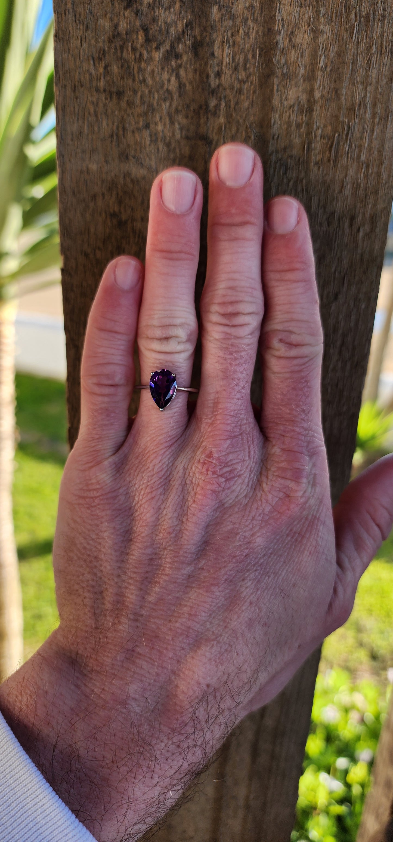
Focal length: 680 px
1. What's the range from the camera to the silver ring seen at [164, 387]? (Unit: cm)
around 23.6 cm
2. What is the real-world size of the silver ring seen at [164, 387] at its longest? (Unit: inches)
around 0.9 in
